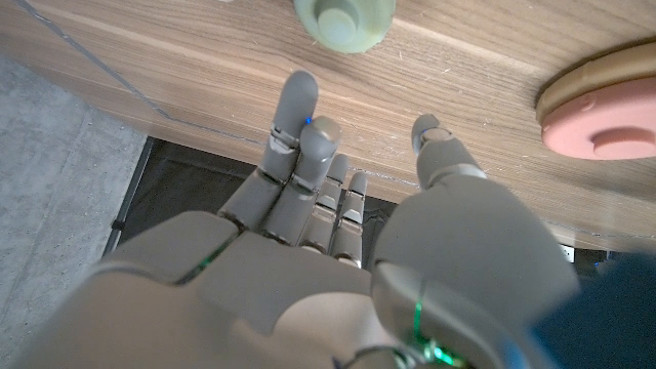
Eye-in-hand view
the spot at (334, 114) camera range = 0.300 m.
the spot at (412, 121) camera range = 0.272 m.
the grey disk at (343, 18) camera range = 0.134 m.
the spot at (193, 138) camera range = 0.612 m.
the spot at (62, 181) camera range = 0.533 m.
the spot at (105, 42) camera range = 0.272 m.
